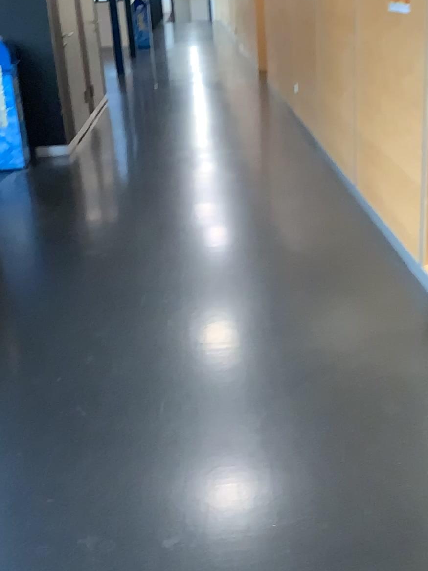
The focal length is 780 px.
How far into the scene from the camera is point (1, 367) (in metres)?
3.22

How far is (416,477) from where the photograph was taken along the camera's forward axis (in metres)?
2.34

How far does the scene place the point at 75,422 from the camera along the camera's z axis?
110 inches

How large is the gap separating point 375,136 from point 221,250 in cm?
111

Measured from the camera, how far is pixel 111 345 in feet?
11.0

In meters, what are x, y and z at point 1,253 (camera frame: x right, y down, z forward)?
(-1.19, -0.18, 4.44)

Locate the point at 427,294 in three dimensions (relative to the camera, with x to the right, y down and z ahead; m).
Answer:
(0.95, 0.04, 3.43)

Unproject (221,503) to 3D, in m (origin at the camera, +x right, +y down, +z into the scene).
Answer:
(0.02, 0.64, 2.31)

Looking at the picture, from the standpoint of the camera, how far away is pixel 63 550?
2.16 meters

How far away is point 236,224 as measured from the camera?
4.84 metres

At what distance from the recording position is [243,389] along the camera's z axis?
292cm

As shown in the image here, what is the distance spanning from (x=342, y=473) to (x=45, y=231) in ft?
9.37

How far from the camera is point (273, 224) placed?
189 inches

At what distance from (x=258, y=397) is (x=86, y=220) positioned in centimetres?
237

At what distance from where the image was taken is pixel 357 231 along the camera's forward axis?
468cm
